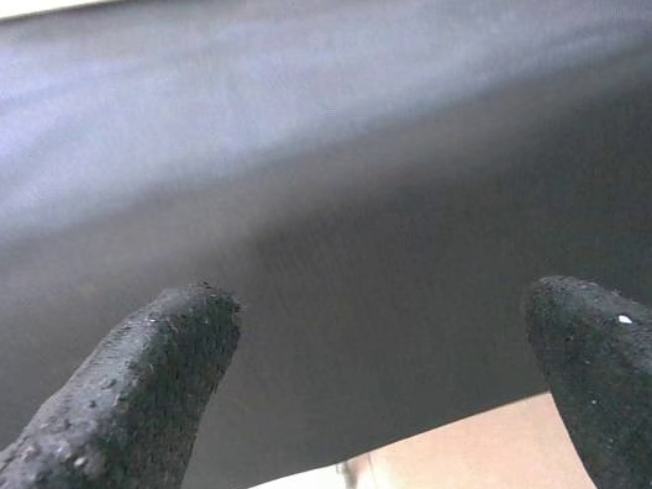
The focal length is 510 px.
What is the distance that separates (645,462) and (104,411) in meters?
0.070

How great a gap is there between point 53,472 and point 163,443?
0.017 m

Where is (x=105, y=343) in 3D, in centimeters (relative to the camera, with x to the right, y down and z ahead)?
(-3.4, 1.5, 7.7)

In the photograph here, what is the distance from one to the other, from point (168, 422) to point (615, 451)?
65mm

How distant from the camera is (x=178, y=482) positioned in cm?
7.4

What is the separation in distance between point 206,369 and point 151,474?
0.076 feet

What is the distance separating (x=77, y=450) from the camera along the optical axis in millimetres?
57

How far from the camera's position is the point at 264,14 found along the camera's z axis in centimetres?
21.4

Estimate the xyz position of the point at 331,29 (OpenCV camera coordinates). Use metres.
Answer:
(0.003, -0.091, 0.213)

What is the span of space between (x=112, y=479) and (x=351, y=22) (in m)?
0.197

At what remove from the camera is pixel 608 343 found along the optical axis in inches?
2.90

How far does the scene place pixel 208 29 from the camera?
0.219 m

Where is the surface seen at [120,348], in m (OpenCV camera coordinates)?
(-0.029, 0.015, 0.071)

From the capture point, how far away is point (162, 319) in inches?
3.11

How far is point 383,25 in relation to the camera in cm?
21.0

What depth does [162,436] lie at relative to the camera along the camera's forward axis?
7.0 centimetres

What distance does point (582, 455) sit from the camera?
8.1 centimetres

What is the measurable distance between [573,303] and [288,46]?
17.0 cm
